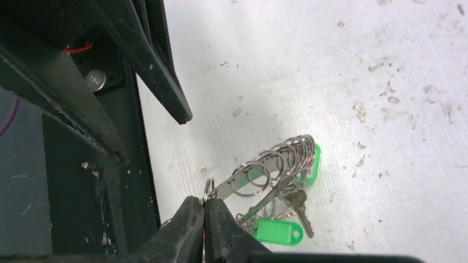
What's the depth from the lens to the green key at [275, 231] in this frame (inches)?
11.6in.

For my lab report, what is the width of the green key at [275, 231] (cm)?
2.3cm.

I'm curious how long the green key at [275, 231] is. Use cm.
4.4cm.

